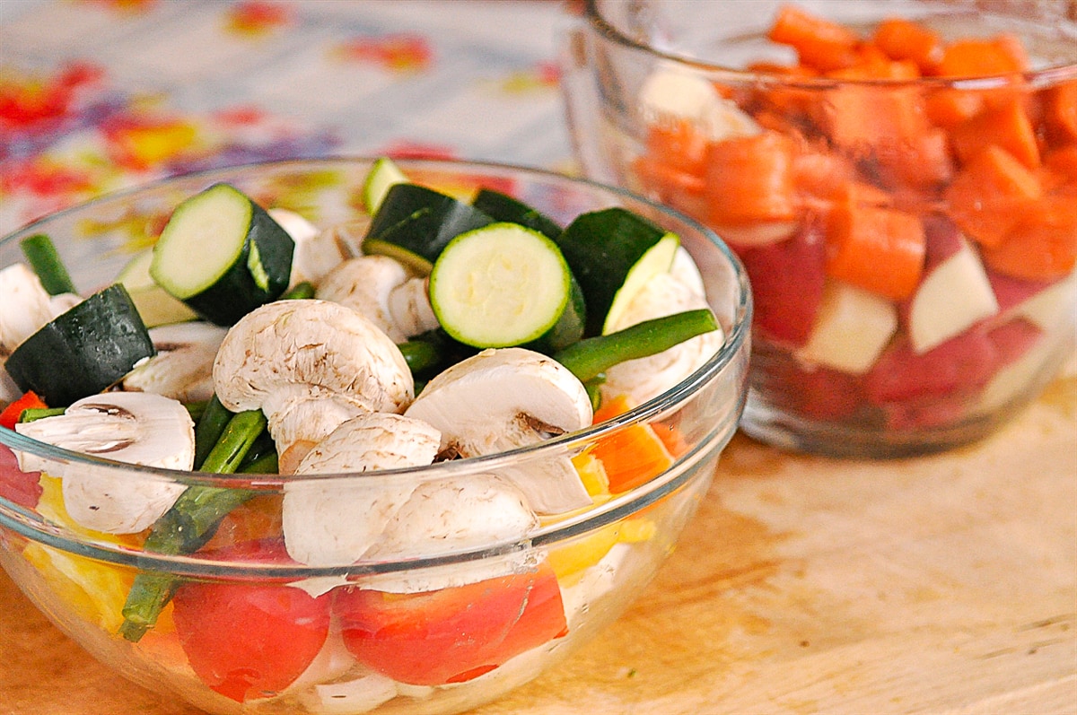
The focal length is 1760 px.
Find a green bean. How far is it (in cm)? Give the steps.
Pixel: (190, 525)
Opposite edges: (124, 636), (258, 410)
Span in the image = sqrt((258 - 124)**2 + (636 - 410)**2) = 263 px
Actual span ~ 5.6 cm
Depth = focal length * actual span / span in the image = 1760 * 5.6 / 263 = 37.5 cm
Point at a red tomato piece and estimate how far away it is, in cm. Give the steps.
Pixel: (450, 627)
Opposite edges: (345, 640), (562, 612)
Span in the image = sqrt((562 - 345)**2 + (640 - 612)**2) = 219 px
Actual span ~ 4.7 cm
Depth = focal length * actual span / span in the image = 1760 * 4.7 / 219 = 37.8 cm
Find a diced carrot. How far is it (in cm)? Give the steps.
Pixel: (871, 116)
Opposite edges: (818, 117), (925, 113)
Span in the image = sqrt((925 - 818)**2 + (117 - 113)**2) = 107 px
Actual span ~ 3.0 cm
Depth = focal length * actual span / span in the image = 1760 * 3.0 / 107 = 49.3 cm
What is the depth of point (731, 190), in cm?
50.5
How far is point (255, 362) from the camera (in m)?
0.398
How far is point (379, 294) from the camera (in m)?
0.443
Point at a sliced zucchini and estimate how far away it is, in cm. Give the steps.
Pixel: (503, 288)
Opposite edges: (430, 275), (581, 304)
Span in the image = sqrt((581 - 430)**2 + (304 - 275)**2) = 154 px
Actual span ~ 3.7 cm
Depth = focal length * actual span / span in the image = 1760 * 3.7 / 154 = 42.3 cm
